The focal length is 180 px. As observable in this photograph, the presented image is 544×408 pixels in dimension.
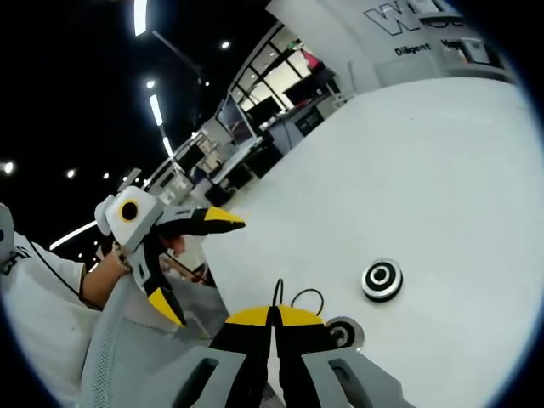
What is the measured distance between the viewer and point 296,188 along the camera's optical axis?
0.424m

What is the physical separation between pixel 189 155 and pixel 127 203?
3.337 m

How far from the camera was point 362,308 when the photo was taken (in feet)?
0.479

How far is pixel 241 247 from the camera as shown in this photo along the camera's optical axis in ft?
1.259

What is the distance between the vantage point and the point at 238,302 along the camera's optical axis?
0.263m

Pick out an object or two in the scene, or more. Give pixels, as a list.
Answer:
- white wall (424, 53)

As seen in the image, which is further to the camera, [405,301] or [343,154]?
[343,154]

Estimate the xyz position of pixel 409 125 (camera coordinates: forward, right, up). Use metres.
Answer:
(0.303, 0.328, 0.221)

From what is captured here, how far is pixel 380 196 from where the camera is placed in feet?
0.772

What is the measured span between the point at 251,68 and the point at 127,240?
4.341m

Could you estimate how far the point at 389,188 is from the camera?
0.763 ft

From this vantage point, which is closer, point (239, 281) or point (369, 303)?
point (369, 303)

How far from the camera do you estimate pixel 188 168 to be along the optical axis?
3.006 m

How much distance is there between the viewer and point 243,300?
26.0cm

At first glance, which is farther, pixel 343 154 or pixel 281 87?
pixel 281 87

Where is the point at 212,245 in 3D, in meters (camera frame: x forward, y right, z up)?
(0.506, -0.184, -0.086)

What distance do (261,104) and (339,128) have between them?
2194 millimetres

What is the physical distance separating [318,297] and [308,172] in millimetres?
333
